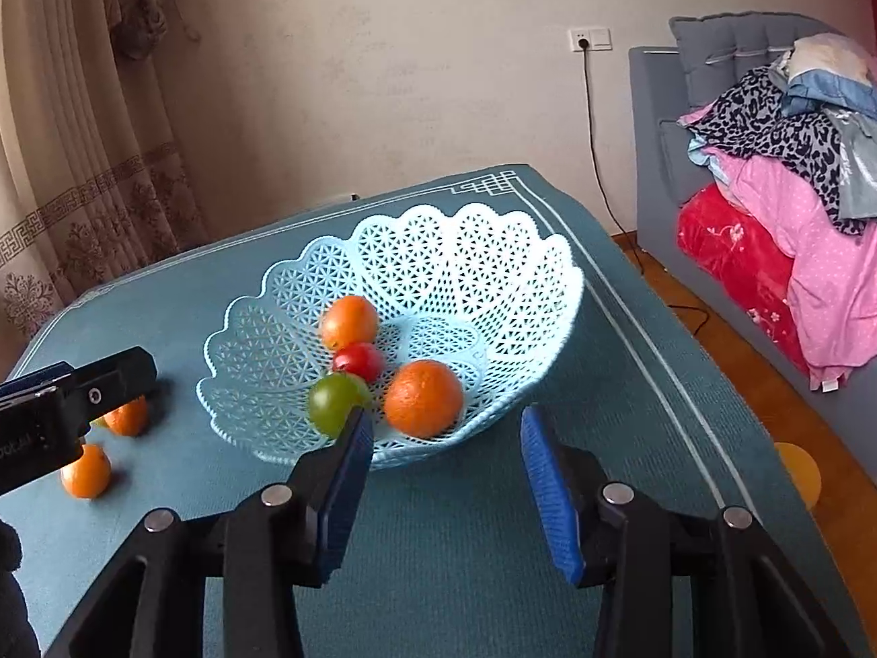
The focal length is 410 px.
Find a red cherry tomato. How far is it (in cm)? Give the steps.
Pixel: (358, 360)
Opposite edges: (337, 350), (385, 371)
Span in pixels = √((385 - 337)² + (371 - 350)²) = 52 px
Real span ≈ 3.0 cm
Depth = focal length · real span / span in pixels = 410 · 3.0 / 52 = 23.7 cm
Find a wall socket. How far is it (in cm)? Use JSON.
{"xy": [593, 35], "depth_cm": 124.2}
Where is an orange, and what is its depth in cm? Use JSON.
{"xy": [424, 398], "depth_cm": 18.5}
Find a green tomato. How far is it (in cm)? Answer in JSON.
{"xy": [336, 401], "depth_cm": 19.8}
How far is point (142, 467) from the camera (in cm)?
21.5
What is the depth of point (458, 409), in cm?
19.3
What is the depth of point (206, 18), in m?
0.979
